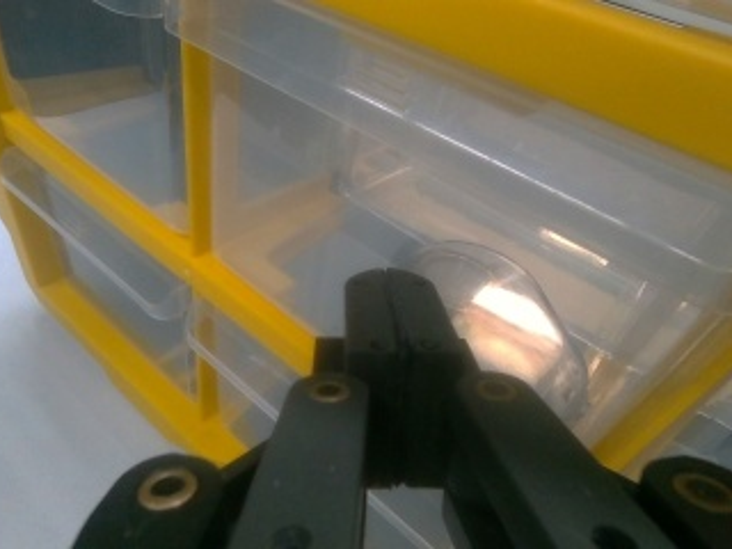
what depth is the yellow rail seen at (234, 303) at 14.8 cm
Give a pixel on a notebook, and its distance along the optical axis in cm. notebook not found
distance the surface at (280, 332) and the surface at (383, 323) 5.7 cm
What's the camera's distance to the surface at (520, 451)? 6.1 cm
